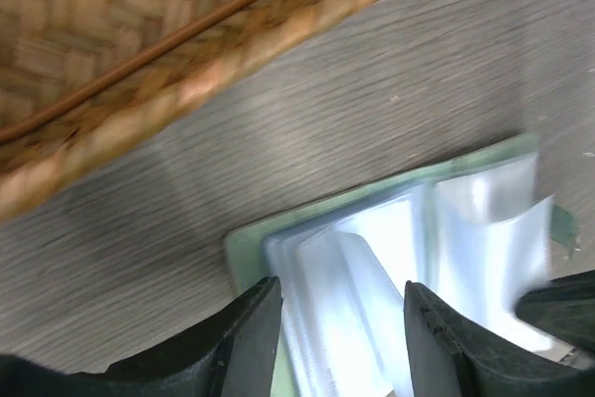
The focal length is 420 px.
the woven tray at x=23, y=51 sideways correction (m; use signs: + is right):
-0.071
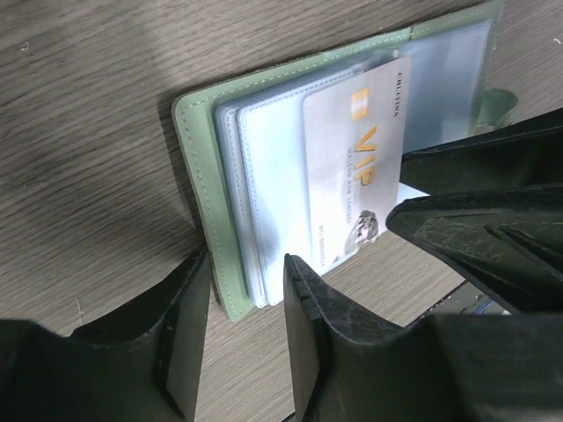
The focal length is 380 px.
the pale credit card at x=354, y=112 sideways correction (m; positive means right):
0.043
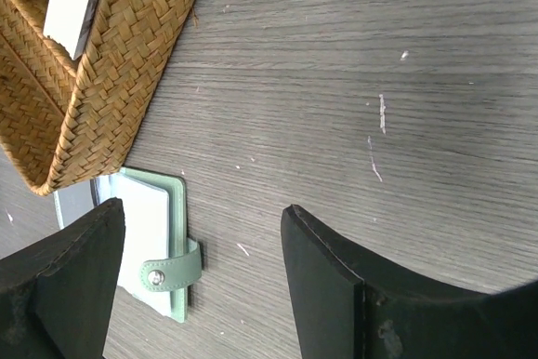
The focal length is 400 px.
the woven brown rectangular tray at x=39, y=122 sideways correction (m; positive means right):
-0.130
